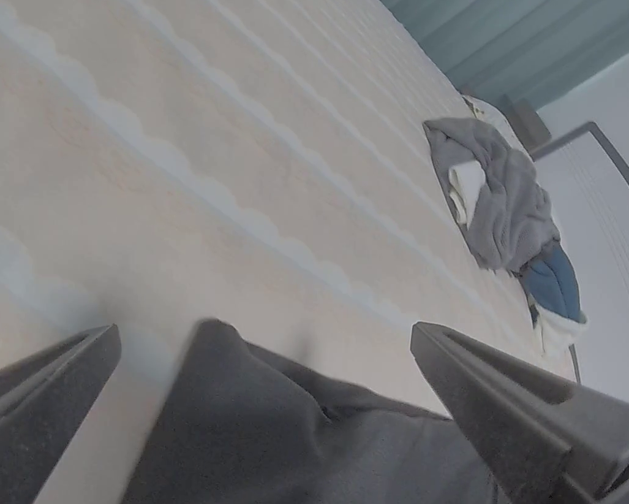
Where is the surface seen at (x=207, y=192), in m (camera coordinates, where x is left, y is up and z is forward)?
(0.050, 0.027, 0.142)

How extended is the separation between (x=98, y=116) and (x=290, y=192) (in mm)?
113

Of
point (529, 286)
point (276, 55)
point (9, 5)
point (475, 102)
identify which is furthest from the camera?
point (475, 102)

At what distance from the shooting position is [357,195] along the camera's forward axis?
0.24 m

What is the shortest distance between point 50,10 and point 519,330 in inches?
26.09

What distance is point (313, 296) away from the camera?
17.4cm

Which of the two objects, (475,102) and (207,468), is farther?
(475,102)

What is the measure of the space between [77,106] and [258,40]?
172mm

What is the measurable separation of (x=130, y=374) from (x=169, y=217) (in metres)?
0.06

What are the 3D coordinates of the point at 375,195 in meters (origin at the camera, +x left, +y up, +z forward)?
(-0.052, 0.045, 0.263)

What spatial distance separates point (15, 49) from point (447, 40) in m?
1.61

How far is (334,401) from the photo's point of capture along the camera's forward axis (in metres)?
0.15

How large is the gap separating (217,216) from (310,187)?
0.08 m

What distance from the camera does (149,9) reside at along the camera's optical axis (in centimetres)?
14.1

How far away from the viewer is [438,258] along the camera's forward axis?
0.32m

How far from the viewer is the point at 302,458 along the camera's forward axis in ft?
0.40

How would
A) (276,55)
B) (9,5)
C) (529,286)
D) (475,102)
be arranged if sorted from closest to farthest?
(9,5) < (276,55) < (529,286) < (475,102)

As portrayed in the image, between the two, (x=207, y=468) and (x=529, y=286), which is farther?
(x=529, y=286)

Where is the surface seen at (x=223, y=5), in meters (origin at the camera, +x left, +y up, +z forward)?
(0.069, 0.196, 0.197)

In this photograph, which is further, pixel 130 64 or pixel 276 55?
pixel 276 55

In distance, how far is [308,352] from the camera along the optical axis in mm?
159

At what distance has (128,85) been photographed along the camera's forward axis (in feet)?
0.40

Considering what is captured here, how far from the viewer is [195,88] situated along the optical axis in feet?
0.50
